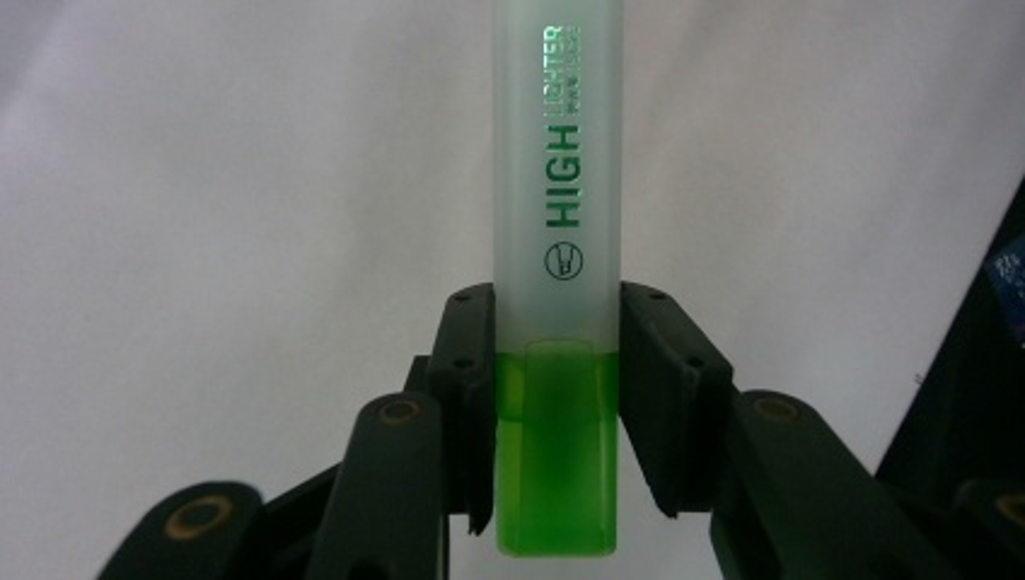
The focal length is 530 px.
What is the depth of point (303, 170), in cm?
14.8
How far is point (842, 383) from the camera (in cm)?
17.2
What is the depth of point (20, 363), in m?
0.141
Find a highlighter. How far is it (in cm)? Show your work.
Pixel: (557, 35)
Edge pixels: (496, 277), (617, 277)
Span in the image = 617 - 496 = 121 px
True span ≈ 2.0 cm
Depth = focal length * true span / span in the image = 530 * 2.0 / 121 = 8.8 cm
